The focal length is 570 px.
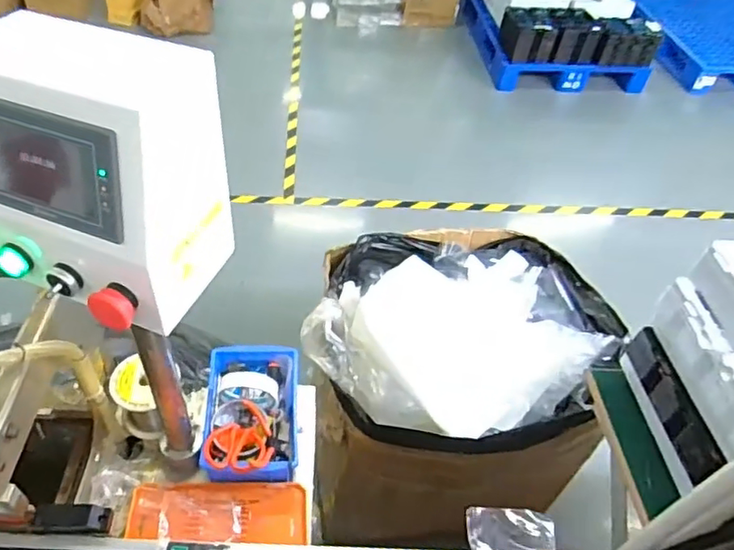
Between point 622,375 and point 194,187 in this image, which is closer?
point 194,187

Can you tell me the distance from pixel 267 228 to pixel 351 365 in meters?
1.266

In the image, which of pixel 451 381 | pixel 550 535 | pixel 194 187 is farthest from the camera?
pixel 451 381

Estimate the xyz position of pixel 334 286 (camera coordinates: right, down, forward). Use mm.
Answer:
(-74, 25, 1214)

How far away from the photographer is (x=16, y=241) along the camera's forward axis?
46.0 cm

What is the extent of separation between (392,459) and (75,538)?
704mm

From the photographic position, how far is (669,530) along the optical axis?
72.3cm

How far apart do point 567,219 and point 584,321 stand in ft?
3.657

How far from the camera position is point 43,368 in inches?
22.85

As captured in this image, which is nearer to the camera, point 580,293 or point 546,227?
point 580,293

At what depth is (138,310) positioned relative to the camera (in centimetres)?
44.9

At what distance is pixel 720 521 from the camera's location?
67.8cm

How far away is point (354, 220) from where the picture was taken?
2226mm

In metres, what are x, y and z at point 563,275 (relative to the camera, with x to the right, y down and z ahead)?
(0.427, 0.004, 1.315)

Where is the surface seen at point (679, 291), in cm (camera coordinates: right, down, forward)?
(41.3, 2.4, 81.6)

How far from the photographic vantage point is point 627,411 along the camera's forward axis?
91.9 cm

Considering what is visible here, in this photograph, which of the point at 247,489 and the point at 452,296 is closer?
the point at 247,489

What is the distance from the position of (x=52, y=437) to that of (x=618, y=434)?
933 millimetres

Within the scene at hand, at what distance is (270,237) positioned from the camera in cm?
224.1

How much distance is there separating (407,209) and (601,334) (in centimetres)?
115.3

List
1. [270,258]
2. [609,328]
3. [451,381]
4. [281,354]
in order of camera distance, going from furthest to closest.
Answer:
[270,258] → [609,328] → [451,381] → [281,354]

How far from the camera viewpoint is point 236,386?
2.635ft

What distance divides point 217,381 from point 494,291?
684mm
